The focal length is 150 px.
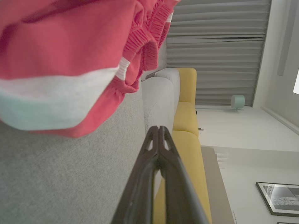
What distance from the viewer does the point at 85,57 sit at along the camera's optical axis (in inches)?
3.44

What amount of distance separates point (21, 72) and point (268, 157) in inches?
94.09

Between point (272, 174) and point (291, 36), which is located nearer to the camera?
point (272, 174)

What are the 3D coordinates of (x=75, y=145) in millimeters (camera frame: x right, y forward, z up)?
(-86, 179, -39)

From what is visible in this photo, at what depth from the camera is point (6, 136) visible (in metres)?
0.11

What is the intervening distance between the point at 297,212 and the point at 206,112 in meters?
1.93

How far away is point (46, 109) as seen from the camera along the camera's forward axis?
75 millimetres

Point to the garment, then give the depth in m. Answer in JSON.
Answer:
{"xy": [51, 58], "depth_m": 0.075}

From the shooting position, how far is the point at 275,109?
8.558 feet

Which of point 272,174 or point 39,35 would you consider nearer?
point 39,35

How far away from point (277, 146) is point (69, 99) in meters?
2.42

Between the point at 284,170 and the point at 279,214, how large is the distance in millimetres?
713

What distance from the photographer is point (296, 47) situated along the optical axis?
2154mm

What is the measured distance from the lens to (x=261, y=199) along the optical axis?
4.491 ft

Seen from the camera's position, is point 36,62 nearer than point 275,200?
Yes

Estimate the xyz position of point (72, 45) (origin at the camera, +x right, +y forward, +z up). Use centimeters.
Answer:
(-4.3, 8.7, 3.7)

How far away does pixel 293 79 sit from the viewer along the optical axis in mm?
2217

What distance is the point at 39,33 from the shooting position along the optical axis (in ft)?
0.24
